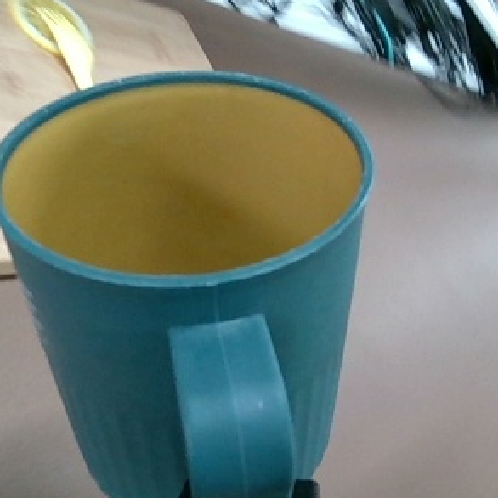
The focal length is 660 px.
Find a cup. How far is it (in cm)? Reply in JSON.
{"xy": [177, 209], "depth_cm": 18.0}
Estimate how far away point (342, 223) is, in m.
0.121
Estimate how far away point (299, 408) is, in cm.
14.1
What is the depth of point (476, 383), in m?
0.644
